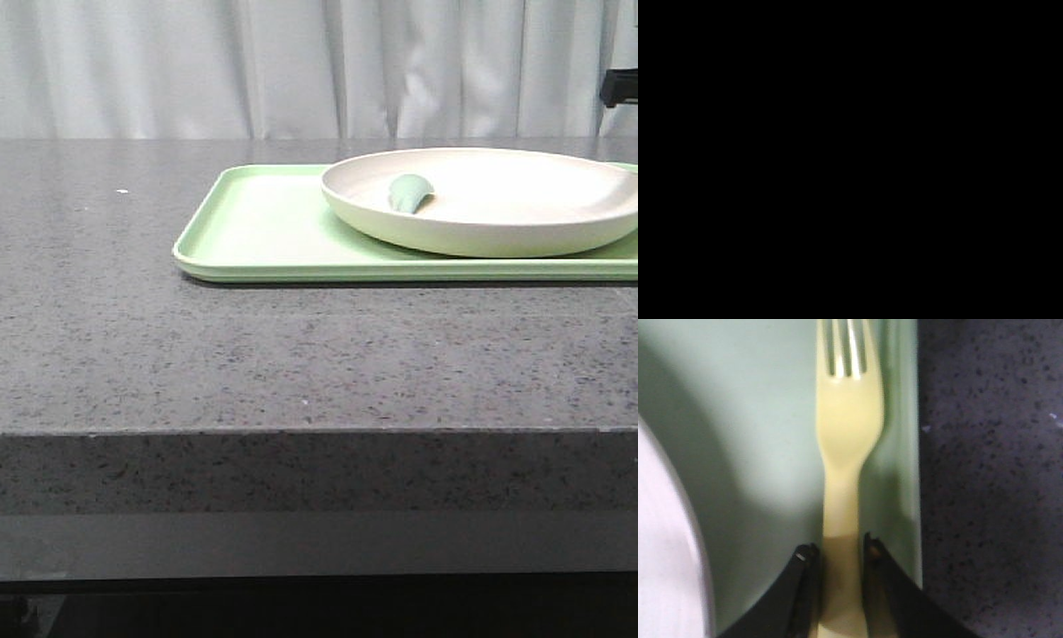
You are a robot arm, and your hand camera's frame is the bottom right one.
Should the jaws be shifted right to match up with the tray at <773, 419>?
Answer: no
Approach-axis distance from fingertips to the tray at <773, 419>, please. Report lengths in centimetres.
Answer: ~3.2 cm
